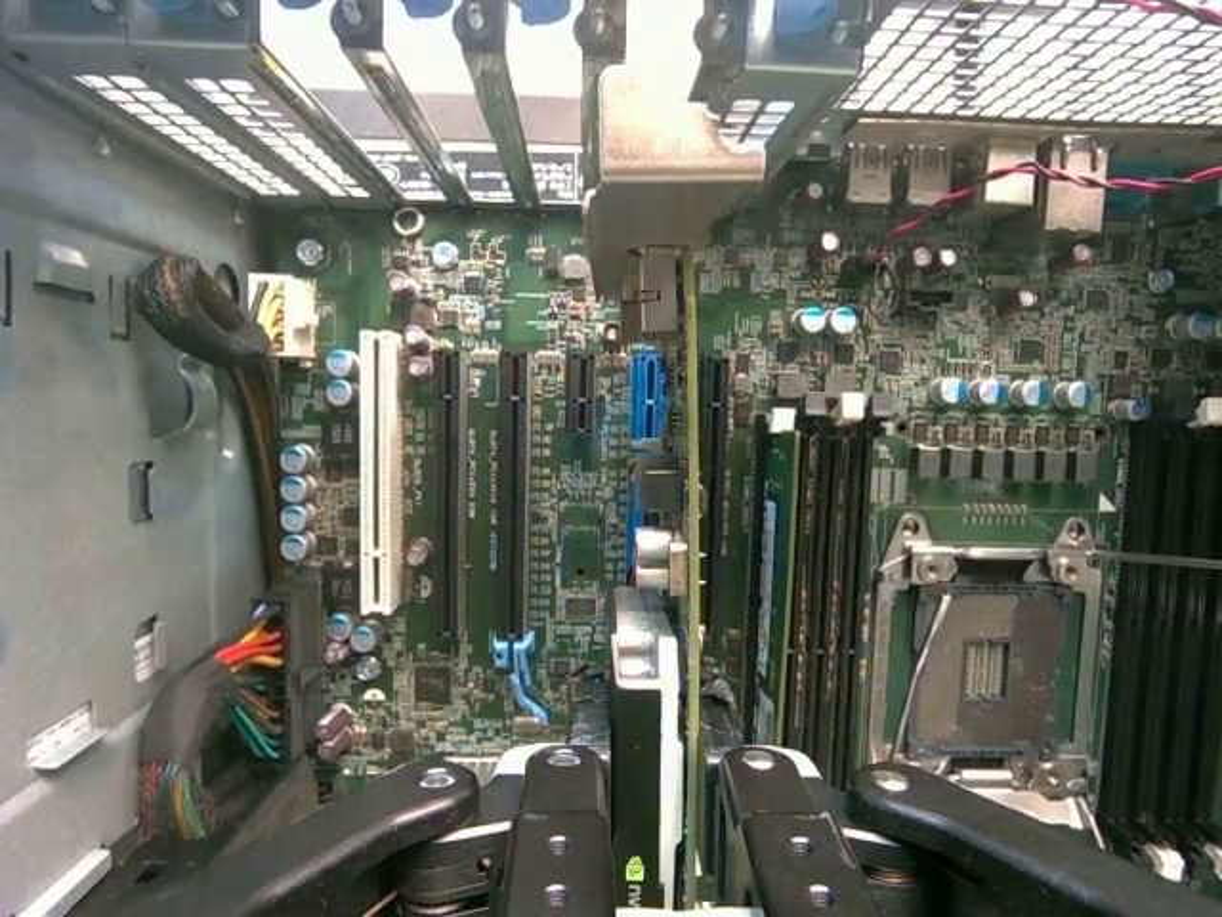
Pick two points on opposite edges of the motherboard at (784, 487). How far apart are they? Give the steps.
True size ≈ 26.9 cm
Edge pixels: (283, 487), (1123, 487)
Size in pixels = 1123 − 283 = 840 px
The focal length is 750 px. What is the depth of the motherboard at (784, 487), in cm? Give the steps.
Depth = focal length × true size / size in pixels = 750 × 26.9 / 840 = 24.0 cm
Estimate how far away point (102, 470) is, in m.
0.163
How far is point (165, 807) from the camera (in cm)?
17.3
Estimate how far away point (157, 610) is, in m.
0.184
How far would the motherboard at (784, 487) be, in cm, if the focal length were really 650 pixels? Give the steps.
Depth = focal length × true size / size in pixels = 650 × 26.9 / 840 = 20.8 cm
